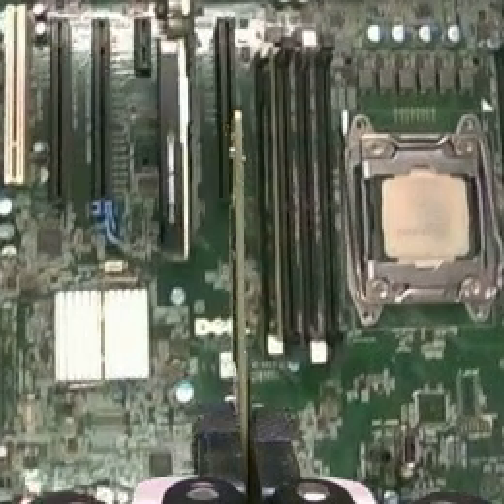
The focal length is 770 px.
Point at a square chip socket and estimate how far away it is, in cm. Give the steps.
Pixel: (423, 243)
Endpoints: (417, 135), (426, 303)
Size in the image = sqrt((426 - 417)^2 + (303 - 135)^2) = 168 px
True size ≈ 8.3 cm
Distance = focal length * true size / size in the image = 770 * 8.3 / 168 = 38.0 cm
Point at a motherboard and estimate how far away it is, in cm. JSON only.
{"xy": [272, 165], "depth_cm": 38.0}
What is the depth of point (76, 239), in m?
0.372
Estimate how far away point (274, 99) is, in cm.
38.3
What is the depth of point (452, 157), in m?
0.382
